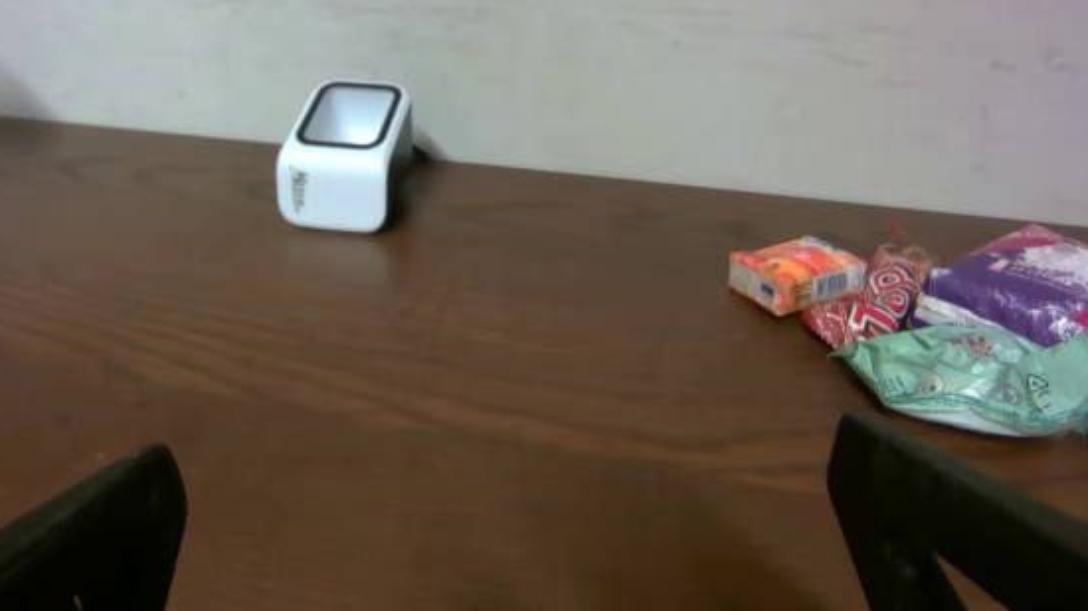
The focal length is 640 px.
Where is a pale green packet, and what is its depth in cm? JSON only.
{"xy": [966, 376], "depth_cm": 34.1}
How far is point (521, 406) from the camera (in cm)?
37.1
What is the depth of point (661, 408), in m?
0.372
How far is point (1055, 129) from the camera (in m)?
0.583
